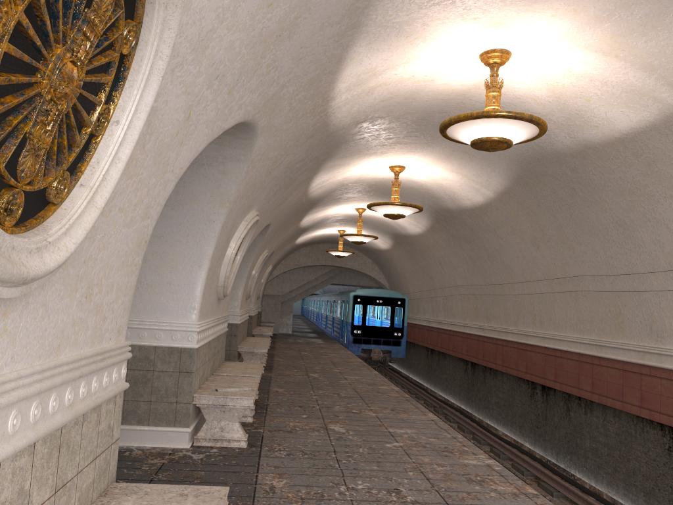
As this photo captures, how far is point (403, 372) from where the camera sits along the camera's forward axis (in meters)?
22.1

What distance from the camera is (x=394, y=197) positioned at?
10356 mm

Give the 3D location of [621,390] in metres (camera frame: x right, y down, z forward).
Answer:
(3.95, 1.92, 8.07)

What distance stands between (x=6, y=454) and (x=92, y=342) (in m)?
0.85

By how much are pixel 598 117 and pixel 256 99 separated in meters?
4.10

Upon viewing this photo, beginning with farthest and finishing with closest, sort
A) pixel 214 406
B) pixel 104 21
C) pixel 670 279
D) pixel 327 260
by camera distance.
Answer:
pixel 327 260, pixel 670 279, pixel 214 406, pixel 104 21

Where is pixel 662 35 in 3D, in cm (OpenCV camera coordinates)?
(265, -177, 474)

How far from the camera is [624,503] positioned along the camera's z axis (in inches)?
314

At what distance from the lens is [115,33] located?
181cm

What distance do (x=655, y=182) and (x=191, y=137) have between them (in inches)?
214

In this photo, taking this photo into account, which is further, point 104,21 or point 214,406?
point 214,406

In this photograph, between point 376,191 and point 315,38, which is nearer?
point 315,38

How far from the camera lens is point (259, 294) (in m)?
19.1

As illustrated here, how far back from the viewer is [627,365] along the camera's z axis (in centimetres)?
798

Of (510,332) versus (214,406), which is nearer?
(214,406)

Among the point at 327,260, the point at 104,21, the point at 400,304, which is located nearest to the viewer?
the point at 104,21

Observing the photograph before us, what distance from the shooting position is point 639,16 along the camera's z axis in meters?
4.62

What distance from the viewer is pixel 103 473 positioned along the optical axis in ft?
9.45

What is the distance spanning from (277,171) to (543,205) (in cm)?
441

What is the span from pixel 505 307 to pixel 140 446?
8.63m

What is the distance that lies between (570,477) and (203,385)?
20.7 ft

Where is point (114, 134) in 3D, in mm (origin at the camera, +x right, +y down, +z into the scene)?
(-784, -417, 2061)

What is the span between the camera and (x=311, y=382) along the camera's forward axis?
35.9 feet
